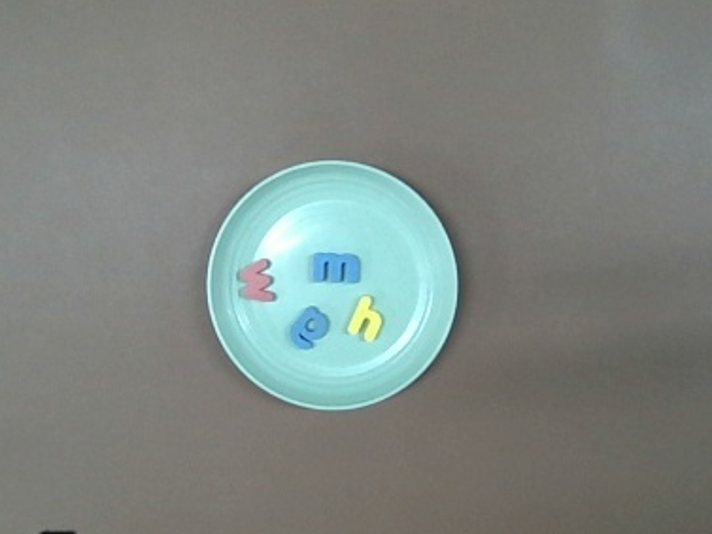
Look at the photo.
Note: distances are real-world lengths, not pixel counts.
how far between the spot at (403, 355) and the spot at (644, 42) Roughly 317 millimetres.
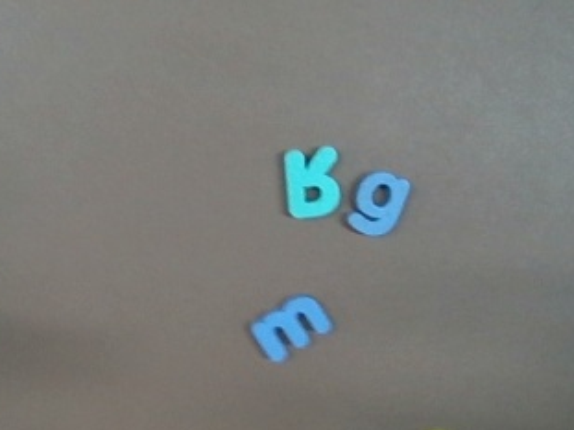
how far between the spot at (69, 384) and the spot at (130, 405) Roughly 35 millimetres.
